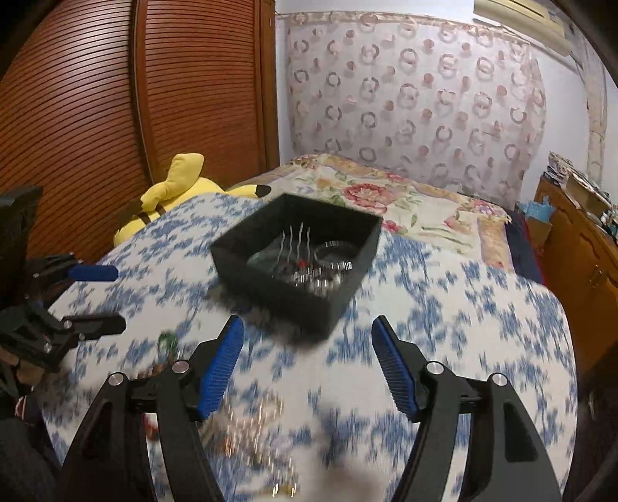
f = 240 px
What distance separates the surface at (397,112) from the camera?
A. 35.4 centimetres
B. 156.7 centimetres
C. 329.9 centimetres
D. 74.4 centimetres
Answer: B
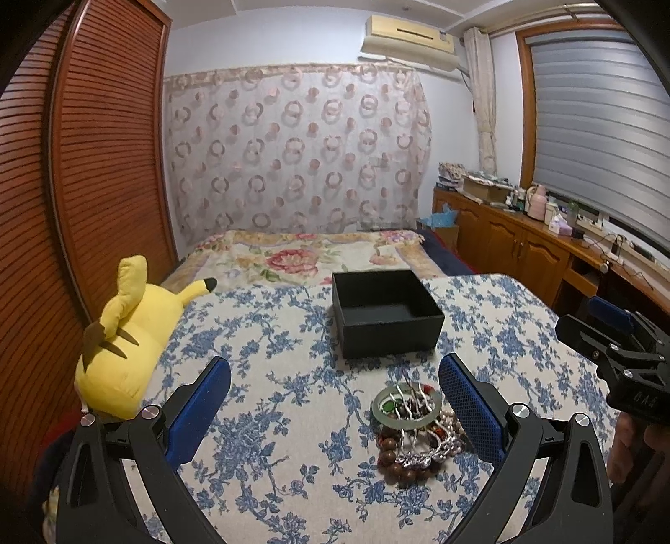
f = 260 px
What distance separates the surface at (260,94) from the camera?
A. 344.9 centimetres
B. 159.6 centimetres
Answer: B
